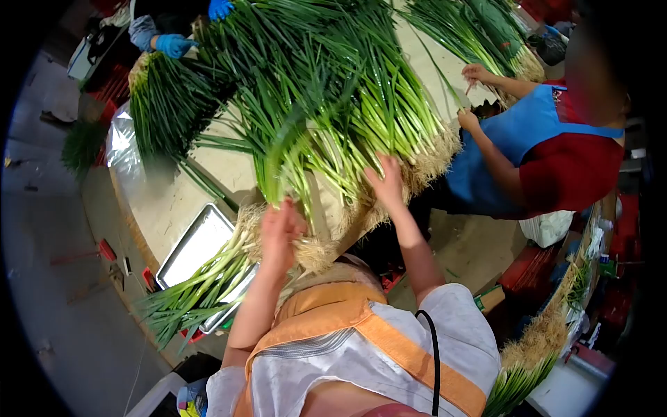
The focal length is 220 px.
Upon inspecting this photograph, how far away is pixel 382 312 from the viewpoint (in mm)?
270

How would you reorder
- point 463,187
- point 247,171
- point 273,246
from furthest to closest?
point 463,187 → point 247,171 → point 273,246

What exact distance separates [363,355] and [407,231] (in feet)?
0.944

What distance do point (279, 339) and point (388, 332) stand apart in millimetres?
141

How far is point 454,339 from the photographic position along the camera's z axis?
7.39 inches

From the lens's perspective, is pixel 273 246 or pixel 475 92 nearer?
pixel 273 246

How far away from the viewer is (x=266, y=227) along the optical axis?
1.060 feet

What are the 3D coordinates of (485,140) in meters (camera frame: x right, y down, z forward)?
(0.465, -0.198, 0.488)

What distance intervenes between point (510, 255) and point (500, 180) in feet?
5.578

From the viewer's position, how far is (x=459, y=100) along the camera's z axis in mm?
646

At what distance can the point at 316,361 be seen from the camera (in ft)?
0.712

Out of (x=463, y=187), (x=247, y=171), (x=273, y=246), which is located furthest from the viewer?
(x=463, y=187)

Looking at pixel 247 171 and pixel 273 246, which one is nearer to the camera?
pixel 273 246

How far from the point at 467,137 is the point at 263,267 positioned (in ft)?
2.825

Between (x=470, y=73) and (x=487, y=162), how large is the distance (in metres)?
0.365

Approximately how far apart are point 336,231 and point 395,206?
0.781 ft

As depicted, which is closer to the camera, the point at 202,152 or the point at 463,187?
the point at 202,152

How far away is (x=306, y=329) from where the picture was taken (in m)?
0.251

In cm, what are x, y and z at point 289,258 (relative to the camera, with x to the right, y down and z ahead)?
(-6.4, 8.6, 34.5)

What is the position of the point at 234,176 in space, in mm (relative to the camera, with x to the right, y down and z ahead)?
(-296, -95, 626)

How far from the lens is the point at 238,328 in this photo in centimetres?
32.2

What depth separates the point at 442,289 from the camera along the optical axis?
1.058 ft

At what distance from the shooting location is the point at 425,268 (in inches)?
15.41
